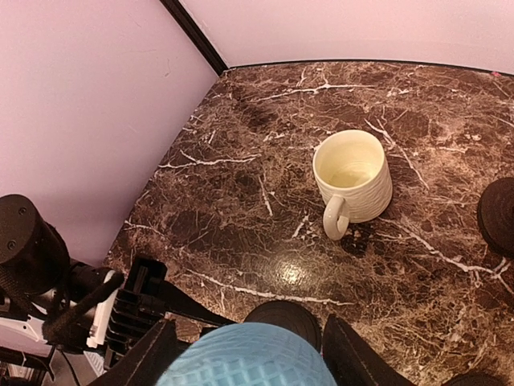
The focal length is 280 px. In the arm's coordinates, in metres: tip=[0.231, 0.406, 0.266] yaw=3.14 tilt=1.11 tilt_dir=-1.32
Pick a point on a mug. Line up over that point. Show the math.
Mug: pixel (352, 176)
Spot straight below the gripper: (347, 345)
Gap right in the image ≈ 0.045 m
Gap up in the image ≈ 0.214 m
Image right, in the arm's axes = (cos(yaw), sin(yaw)) = (cos(3.14), sin(3.14)) = (-1.000, 0.002)
Image up, in the arm's axes = (-sin(yaw), cos(yaw)) = (-0.002, -1.000)
Move = gap right × image right + gap up × image up = 0.045 × (-1.000, 0.002) + 0.214 × (-0.002, -1.000) = (-0.045, -0.214) m
Goal = tip + move = (0.231, 0.406) + (-0.045, -0.214) = (0.186, 0.192) m
Length of the move = √((-0.045)² + (-0.214)²) = 0.219 m
Lined up to begin with (within 0.02 m)? 0.219 ≥ 0.02, so no
